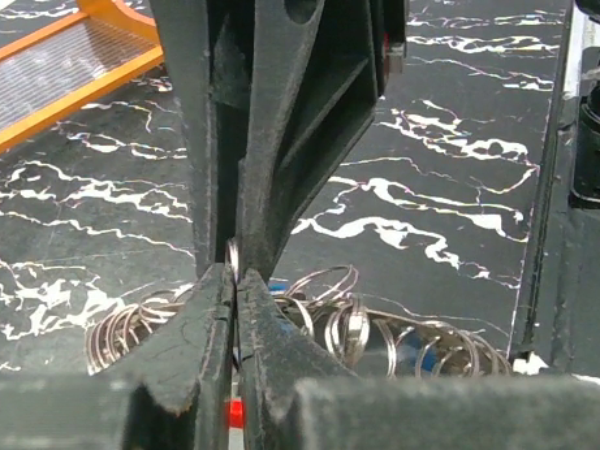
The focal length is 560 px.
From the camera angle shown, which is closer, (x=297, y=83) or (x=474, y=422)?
(x=474, y=422)

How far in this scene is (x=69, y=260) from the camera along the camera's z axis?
380 mm

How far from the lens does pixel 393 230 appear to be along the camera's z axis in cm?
37.7

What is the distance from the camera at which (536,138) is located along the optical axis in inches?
16.97

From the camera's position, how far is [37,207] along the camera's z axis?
0.424 m

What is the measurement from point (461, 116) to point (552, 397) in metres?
0.449

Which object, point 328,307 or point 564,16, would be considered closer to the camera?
point 328,307

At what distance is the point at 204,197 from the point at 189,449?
10.5 centimetres

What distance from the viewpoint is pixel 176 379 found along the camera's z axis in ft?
0.243

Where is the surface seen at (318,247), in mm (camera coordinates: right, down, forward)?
(11, 15, 370)

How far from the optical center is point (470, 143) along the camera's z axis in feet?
1.425

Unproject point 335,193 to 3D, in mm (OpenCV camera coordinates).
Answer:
(24, -23, 407)

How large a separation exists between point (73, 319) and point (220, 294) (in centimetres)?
26.3

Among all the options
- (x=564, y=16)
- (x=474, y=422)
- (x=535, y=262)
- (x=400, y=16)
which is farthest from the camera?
(x=564, y=16)

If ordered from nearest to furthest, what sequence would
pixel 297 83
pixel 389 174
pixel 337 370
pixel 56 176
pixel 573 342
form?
pixel 337 370
pixel 297 83
pixel 573 342
pixel 389 174
pixel 56 176

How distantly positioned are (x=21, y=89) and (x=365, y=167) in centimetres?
37.4

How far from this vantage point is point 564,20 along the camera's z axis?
1.804 ft

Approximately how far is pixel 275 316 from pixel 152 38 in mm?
520

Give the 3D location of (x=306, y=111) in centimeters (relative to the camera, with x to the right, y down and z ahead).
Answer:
(0.1, -3.3, 16.2)

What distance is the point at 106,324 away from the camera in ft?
1.102

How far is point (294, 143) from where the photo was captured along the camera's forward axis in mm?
158

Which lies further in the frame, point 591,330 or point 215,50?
point 591,330

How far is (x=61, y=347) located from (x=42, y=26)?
512 millimetres
